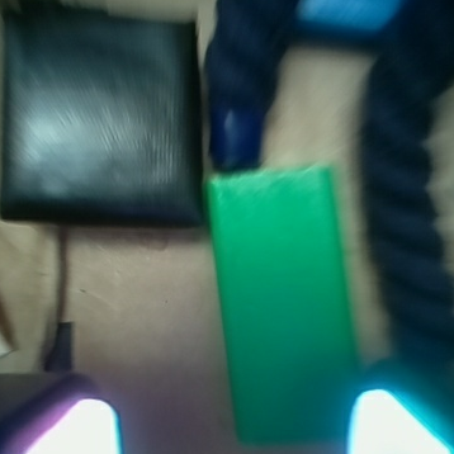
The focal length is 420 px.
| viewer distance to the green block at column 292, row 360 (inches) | 3.8 |
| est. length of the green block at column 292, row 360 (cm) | 6.2 |
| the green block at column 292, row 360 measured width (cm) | 2.9 |
